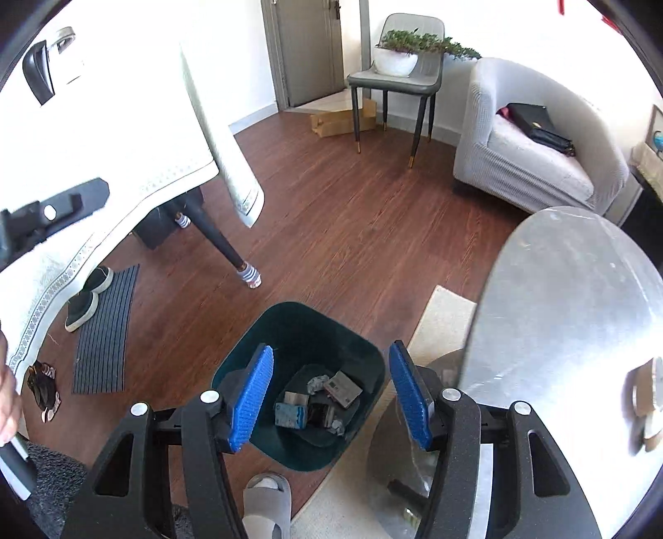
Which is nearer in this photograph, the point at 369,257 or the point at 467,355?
the point at 467,355

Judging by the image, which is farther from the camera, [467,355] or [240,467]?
[240,467]

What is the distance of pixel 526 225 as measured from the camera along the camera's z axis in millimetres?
162

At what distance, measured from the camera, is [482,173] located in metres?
0.785

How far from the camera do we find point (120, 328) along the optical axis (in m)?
0.711

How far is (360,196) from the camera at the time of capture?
100.7 cm

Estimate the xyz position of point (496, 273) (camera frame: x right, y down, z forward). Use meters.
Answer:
(0.106, -0.004, 0.138)

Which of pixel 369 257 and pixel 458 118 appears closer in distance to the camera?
pixel 369 257

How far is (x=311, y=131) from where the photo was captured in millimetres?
1468

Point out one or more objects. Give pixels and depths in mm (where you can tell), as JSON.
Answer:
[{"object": "round silver table", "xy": [572, 315]}, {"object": "dark green trash bin", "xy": [290, 332], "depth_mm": 482}, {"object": "beige rug", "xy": [448, 315], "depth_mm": 674}, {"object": "doormat", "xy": [104, 332]}, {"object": "slipper", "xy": [265, 502]}]

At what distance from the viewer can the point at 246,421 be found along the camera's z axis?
0.249 ft

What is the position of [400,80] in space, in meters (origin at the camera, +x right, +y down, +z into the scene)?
(0.305, -0.877, 0.839)

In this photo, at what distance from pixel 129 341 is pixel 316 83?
8.032 ft

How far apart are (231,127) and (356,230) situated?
4.753ft

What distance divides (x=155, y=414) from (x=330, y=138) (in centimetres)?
158.7

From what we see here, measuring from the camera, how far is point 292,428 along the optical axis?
52.9 centimetres

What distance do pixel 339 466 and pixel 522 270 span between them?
56.2cm

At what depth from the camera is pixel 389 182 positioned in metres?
1.058
